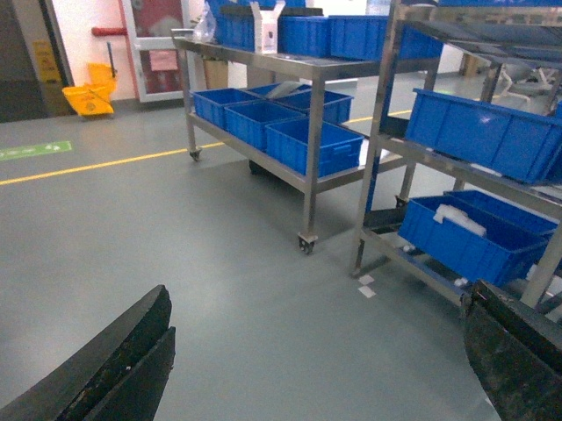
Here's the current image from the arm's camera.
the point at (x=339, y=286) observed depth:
1.60 m.
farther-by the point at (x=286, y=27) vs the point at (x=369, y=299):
0.33 m.
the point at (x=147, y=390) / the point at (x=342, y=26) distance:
1.82 m.
